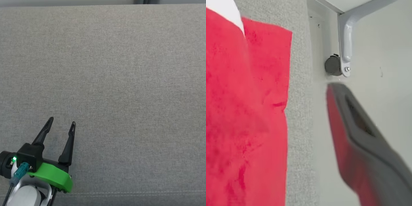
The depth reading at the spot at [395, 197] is 7.4cm.
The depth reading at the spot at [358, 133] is 8.8cm.
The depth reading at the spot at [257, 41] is 23.6cm.
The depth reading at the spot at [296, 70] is 30.1cm.
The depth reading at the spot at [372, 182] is 7.8cm.
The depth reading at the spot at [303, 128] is 28.1cm.
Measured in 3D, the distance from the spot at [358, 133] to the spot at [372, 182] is 1.4cm.
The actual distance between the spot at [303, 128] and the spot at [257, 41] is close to 8.8cm.
